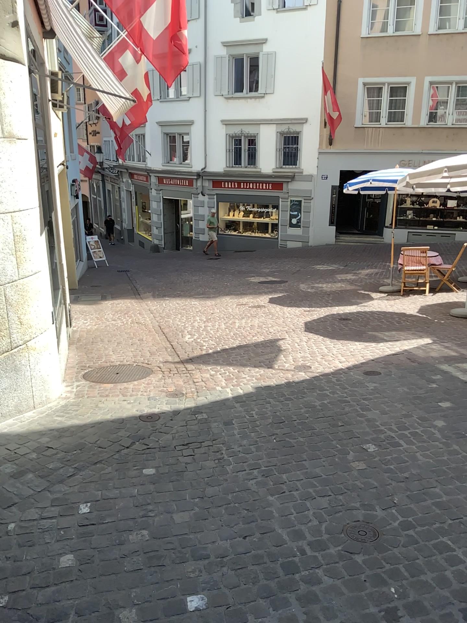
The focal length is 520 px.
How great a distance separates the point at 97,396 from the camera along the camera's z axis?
450 cm

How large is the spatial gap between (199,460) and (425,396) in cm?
209

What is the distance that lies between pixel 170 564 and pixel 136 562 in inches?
6.5

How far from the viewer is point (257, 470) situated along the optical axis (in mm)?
3285

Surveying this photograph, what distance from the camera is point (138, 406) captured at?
14.3ft

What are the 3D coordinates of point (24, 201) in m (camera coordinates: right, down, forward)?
(-1.56, -0.80, 3.85)

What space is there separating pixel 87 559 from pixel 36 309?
2285 millimetres

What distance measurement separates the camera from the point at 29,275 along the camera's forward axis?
4.04 m

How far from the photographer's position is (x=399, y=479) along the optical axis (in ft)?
10.1

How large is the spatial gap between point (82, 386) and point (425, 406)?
295 cm

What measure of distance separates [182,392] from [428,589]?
287 centimetres

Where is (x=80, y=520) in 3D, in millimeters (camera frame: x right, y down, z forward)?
(-822, 1125, 2764)

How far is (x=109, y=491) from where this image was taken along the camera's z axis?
120 inches

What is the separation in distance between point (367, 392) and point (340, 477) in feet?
5.00

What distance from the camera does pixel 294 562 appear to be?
7.91ft

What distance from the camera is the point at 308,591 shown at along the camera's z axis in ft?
7.27

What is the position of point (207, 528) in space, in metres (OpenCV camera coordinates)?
(-0.14, 1.13, 2.69)

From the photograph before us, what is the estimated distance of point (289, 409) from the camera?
425 cm

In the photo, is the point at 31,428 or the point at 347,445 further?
the point at 31,428
